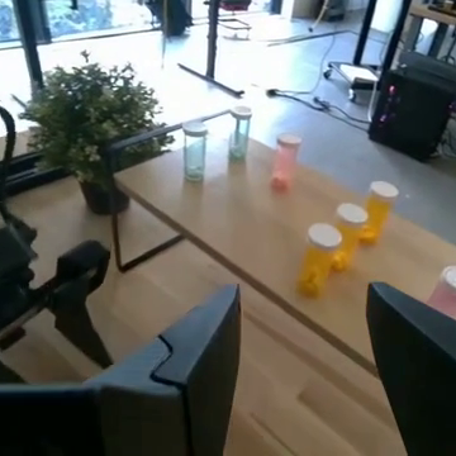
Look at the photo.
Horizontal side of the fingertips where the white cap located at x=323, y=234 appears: right
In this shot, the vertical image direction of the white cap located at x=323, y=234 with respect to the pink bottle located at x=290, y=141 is down.
